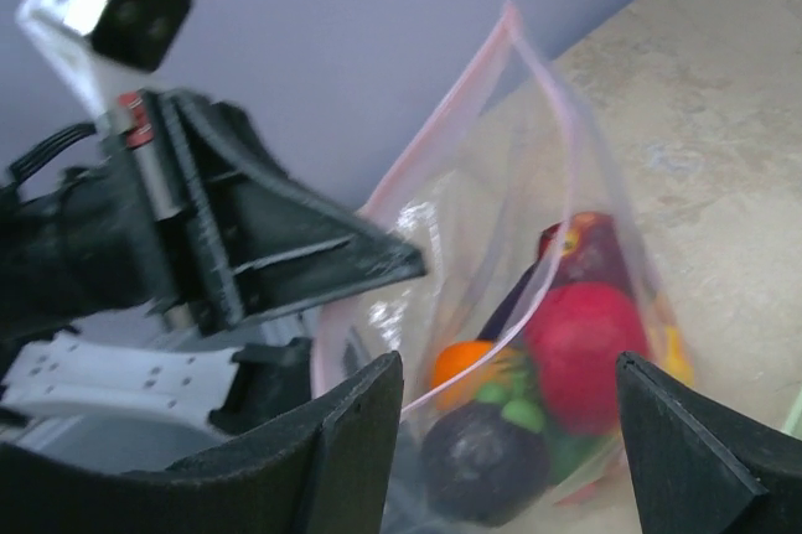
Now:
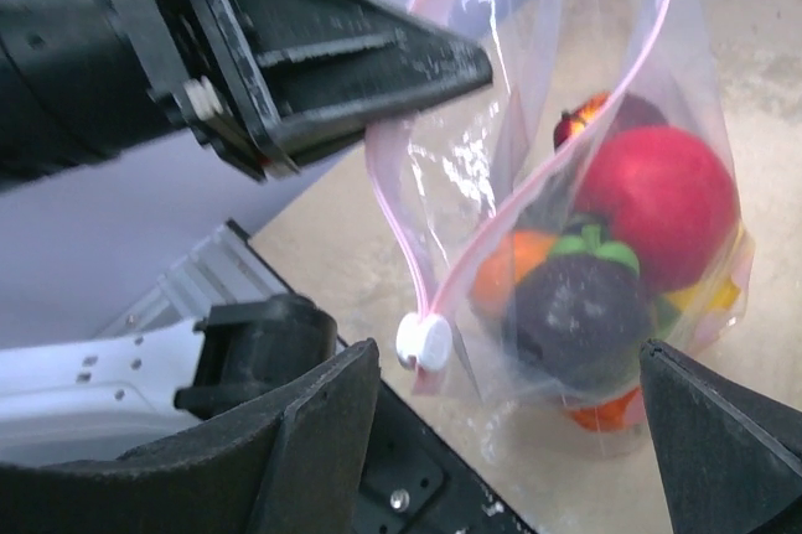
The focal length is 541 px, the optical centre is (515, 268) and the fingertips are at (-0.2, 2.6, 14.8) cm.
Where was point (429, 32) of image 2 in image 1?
[372, 238]
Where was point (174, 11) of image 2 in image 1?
[173, 237]
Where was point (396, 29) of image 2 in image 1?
[348, 233]
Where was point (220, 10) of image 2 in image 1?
[203, 236]
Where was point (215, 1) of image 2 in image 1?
[201, 230]
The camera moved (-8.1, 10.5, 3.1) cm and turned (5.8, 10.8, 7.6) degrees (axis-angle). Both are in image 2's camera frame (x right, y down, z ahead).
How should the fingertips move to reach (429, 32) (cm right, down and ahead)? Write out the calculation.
In image 1: (372, 238)
Lens distortion: small
Corrected for the turn = (372, 238) rotated by (-5.8, -10.8, -7.6) degrees = (256, 320)
Shift in y = 320 - 32 = 288 px
Pixels from centre = 320 - 268 = 52 px
Depth = (focal length * move down - pixels from centre * move ahead) / shift = (541 * 10.5 - 52 * 3.1) / 288 = (5680.5 - 161.2) / 288 = 5519.3 / 288 = 19.2 cm
Right of the camera = (x - centre x) * depth / focal length = (429 - 515) * 19.2 / 541 = -3.1 cm
Down from the camera = (y - centre y) * depth / focal length = (32 - 268) * 19.2 / 541 = -8.4 cm
From the fingertips = (right, down, depth) - fingertips = (-3.1, -8.4, 19.2) - (-0.2, 2.6, 14.8) = (-2.9, -11.0, 4.4) cm
Between the fingers? no
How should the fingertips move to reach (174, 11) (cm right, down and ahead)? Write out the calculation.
In image 1: (173, 237)
Lens distortion: small
Corrected for the turn = (173, 237) rotated by (-5.8, -10.8, -7.6) degrees = (10, 352)
Shift in y = 352 - 11 = 341 px
Pixels from centre = 352 - 268 = 84 px
Depth = (focal length * move down - pixels from centre * move ahead) / shift = (541 * 10.5 - 84 * 3.1) / 341 = (5680.5 - 260.4) / 341 = 5420.1 / 341 = 15.9 cm
Right of the camera ≈ -10.2 cm
Down from the camera ≈ -7.7 cm
From the fingertips = (right, down, depth) - fingertips = (-10.2, -7.7, 15.9) - (-0.2, 2.6, 14.8) = (-10.0, -10.3, 1.1) cm
Between the fingers? no
